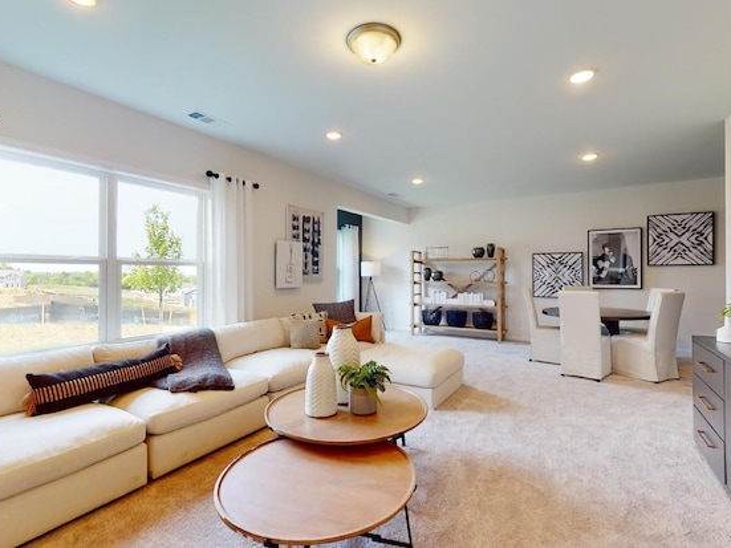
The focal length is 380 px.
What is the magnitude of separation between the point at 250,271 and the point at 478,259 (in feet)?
13.6

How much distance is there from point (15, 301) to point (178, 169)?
161cm

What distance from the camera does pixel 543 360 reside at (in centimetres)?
497

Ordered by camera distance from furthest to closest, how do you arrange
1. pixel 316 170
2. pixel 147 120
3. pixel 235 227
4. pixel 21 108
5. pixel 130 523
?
pixel 316 170 → pixel 235 227 → pixel 147 120 → pixel 21 108 → pixel 130 523

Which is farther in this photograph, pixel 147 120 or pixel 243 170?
pixel 243 170

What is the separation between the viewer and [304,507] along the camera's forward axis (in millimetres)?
1301

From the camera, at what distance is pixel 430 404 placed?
3.24 metres

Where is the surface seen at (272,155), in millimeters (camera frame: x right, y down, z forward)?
(-1058, -1343, 4271)

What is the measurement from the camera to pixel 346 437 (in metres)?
1.74

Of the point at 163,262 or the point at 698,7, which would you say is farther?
the point at 163,262

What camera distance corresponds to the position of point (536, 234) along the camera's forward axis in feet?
21.0

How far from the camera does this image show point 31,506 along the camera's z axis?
65.1 inches

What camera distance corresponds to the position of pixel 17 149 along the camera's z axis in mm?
2489

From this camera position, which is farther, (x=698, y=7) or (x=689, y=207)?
(x=689, y=207)

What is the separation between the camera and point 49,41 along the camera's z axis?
216 centimetres

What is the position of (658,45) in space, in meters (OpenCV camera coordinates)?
(1.68, -1.31, 2.17)

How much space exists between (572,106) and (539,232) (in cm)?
373

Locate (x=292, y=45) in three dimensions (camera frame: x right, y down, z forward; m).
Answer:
(-0.42, -1.32, 2.18)

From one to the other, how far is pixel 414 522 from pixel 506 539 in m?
0.41

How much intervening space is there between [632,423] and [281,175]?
13.8 feet

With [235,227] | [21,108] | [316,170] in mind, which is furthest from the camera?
[316,170]

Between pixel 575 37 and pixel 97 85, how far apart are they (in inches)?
123

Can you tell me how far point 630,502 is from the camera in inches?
77.8
